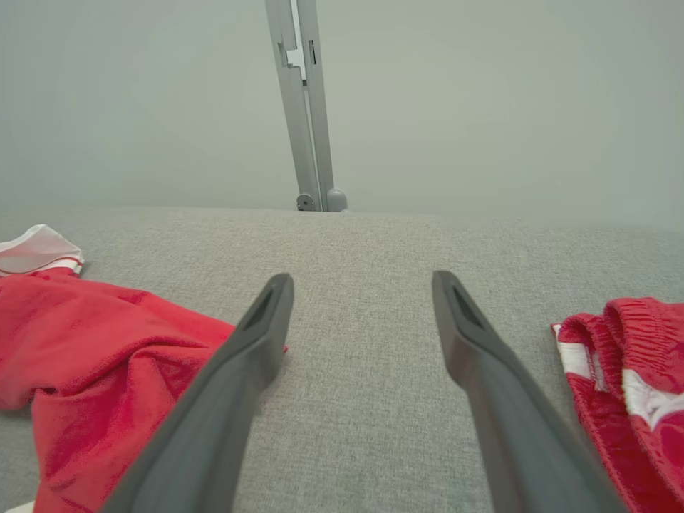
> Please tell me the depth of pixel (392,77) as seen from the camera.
I'd say 561 mm.
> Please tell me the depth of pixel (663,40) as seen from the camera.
I'd say 456 mm.
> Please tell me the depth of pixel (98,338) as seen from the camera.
I'd say 182 mm.
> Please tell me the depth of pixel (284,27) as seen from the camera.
I'd say 544 mm.
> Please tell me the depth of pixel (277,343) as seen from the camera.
I'd say 88 mm.
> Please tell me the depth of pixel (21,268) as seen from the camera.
I'd say 290 mm.
